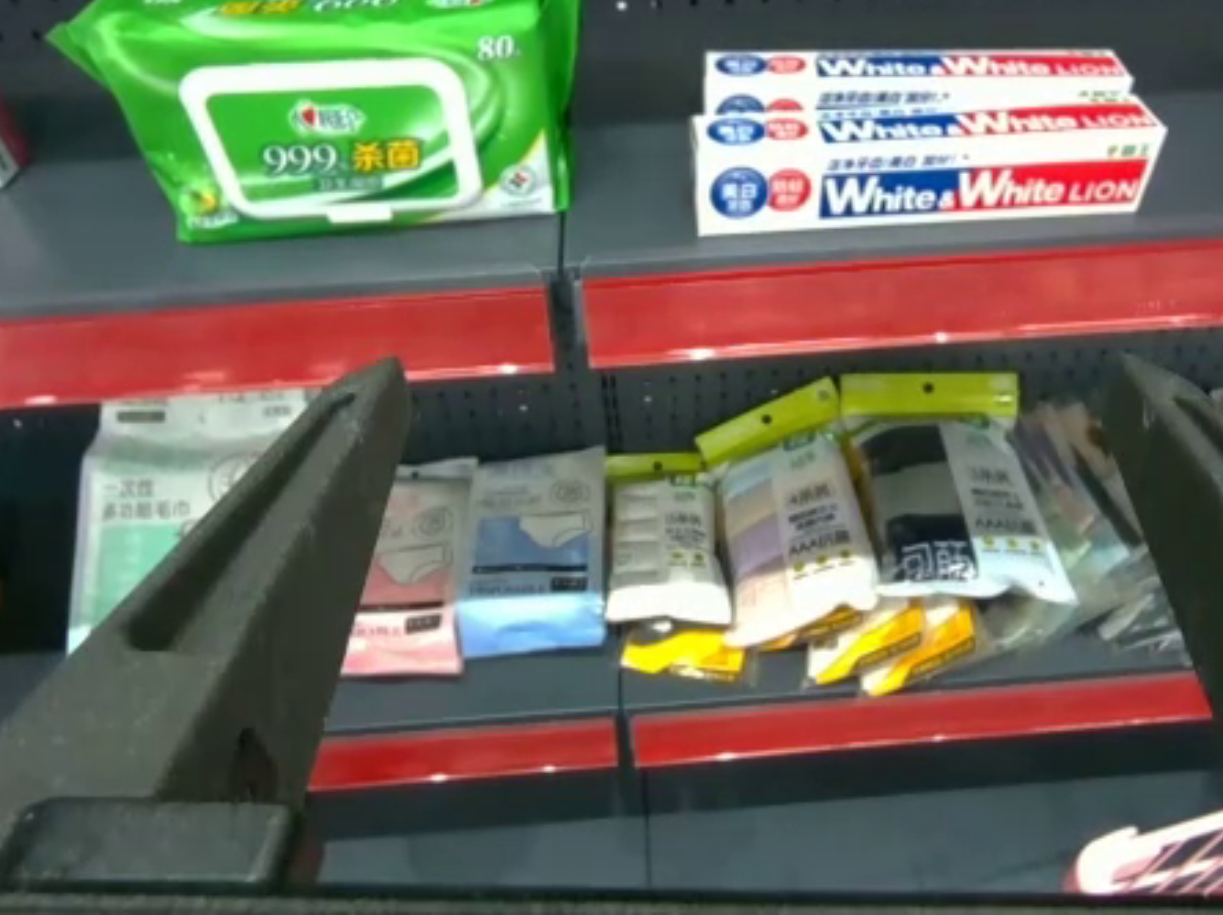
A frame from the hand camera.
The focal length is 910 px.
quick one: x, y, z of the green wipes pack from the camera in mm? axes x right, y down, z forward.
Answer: (-136, -131, 366)
